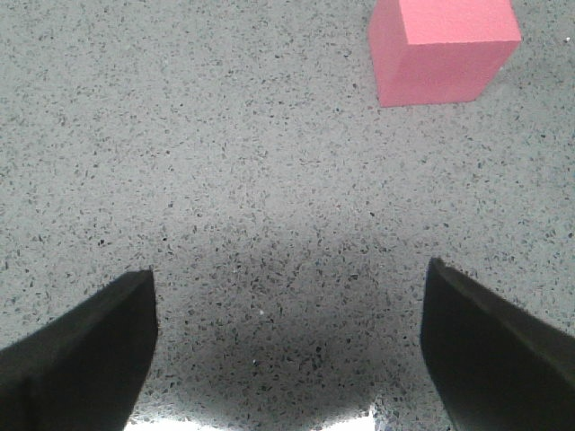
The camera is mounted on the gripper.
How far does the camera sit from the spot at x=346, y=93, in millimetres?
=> 274 millimetres
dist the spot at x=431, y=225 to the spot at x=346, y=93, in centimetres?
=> 9.5 centimetres
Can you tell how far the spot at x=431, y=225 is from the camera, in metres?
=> 0.246 metres
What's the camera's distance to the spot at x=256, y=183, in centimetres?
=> 25.1 centimetres
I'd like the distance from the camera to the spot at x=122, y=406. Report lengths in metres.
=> 0.092 metres
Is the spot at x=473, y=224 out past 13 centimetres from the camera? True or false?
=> true
